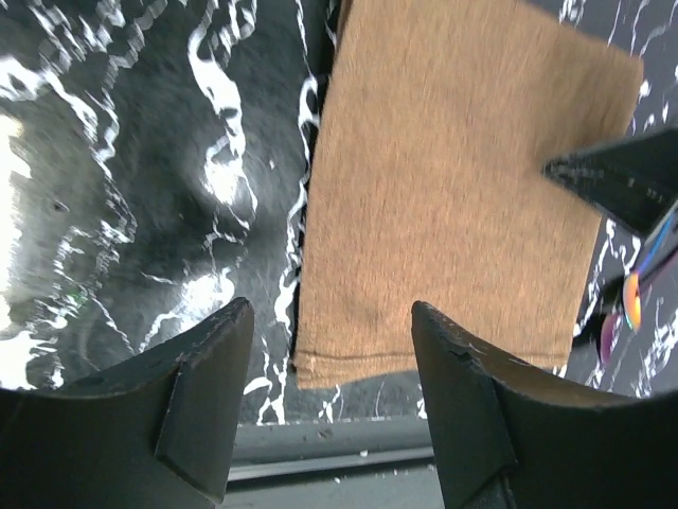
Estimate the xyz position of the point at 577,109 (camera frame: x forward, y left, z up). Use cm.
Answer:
(28.5, -16.5, 10.3)

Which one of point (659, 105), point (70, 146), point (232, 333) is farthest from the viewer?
point (659, 105)

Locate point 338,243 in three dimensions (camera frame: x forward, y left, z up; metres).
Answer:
(0.234, 0.001, 0.009)

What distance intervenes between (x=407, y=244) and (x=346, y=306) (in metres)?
0.054

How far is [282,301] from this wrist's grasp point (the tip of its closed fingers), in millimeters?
87

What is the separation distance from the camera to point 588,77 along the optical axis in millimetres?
280

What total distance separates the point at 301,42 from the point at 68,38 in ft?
0.324

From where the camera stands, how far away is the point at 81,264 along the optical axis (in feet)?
0.592

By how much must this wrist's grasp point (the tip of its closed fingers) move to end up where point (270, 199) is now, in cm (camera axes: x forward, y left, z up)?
(6.4, 3.4, 5.0)

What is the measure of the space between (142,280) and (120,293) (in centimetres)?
1.1

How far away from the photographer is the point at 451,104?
0.242 metres

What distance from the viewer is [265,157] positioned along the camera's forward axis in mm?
207

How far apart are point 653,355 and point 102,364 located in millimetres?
533

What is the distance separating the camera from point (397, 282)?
0.260m

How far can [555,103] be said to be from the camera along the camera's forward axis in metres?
0.275

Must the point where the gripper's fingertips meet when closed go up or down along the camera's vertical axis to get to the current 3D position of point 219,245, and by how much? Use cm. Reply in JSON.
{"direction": "up", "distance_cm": 2.6}

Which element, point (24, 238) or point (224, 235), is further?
point (224, 235)

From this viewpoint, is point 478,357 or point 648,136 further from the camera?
point 648,136

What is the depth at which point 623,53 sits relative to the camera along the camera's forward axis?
0.286 m

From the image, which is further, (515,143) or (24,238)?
(515,143)

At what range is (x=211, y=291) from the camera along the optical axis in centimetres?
21.0

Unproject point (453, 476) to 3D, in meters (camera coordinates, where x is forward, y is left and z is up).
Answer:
(0.098, -0.027, -0.052)

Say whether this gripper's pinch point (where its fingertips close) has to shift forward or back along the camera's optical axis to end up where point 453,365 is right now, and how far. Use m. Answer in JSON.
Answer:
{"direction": "back", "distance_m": 0.050}

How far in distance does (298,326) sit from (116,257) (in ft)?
0.328

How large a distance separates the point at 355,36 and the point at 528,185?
15.8 cm

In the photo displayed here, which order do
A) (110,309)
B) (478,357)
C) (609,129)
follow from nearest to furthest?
(478,357) < (110,309) < (609,129)

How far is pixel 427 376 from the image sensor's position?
128mm
